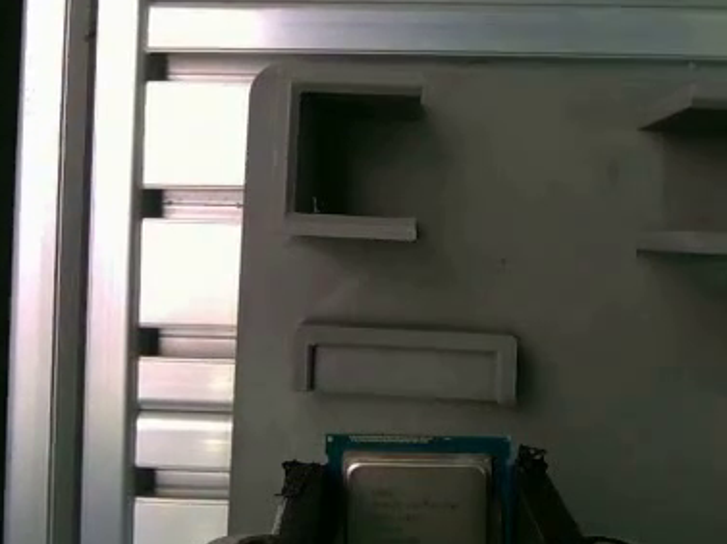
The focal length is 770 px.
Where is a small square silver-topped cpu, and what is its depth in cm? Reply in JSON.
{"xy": [415, 508], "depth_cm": 14.9}
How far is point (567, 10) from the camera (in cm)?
22.1
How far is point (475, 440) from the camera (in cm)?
15.5
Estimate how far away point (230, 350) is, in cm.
22.2
